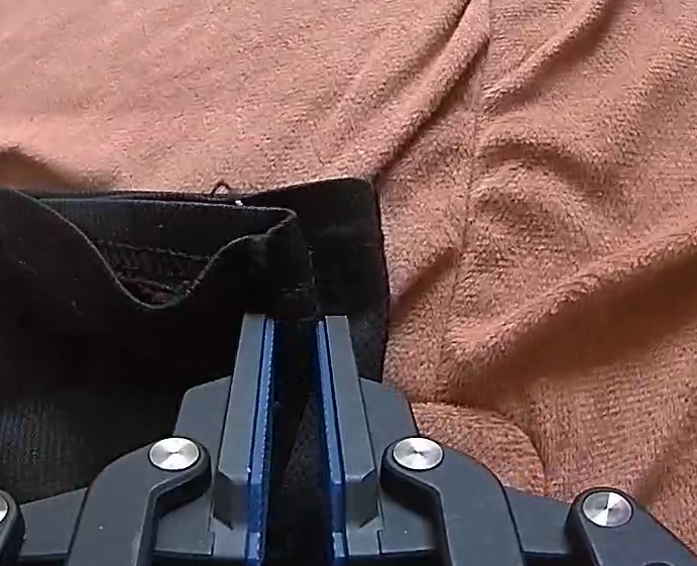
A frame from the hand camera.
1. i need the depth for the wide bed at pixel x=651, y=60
That's 18 centimeters.
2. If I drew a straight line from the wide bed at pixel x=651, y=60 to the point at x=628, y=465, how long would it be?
That's roughly 13 centimeters.
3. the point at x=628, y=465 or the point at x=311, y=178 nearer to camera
The point at x=628, y=465 is nearer.
